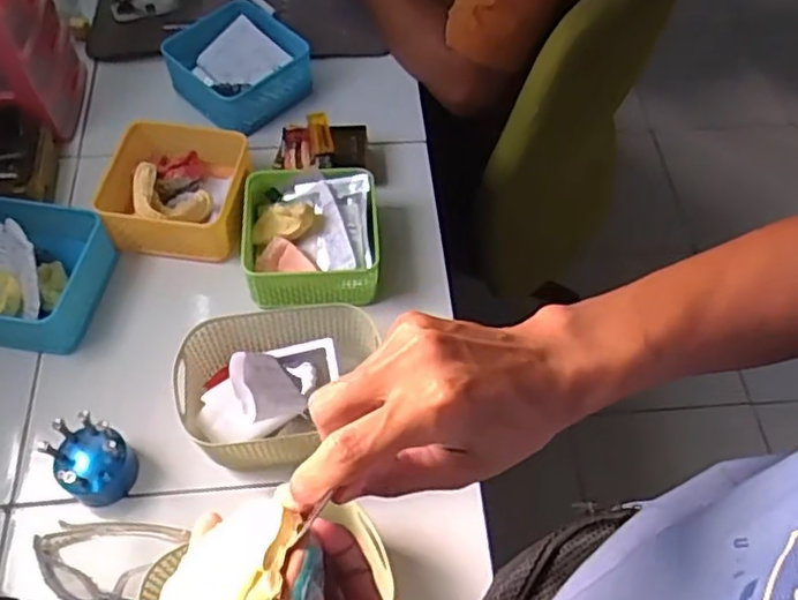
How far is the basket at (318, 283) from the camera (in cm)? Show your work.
Edge pixels: (240, 239), (379, 239)
Real size: about 14.2 cm
Size in pixels = 379 - 240 = 139 px
Focal length: about 730 px
Distance from the camera = focal length * real size / size in pixels = 730 * 14.2 / 139 = 74.6 cm
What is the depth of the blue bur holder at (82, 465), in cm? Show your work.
Edge pixels: (52, 424), (133, 487)
Real size: about 8.6 cm
Size in pixels = sqrt((133 - 52)^2 + (487 - 424)^2) = 103 px
Distance from the camera = focal length * real size / size in pixels = 730 * 8.6 / 103 = 61.0 cm
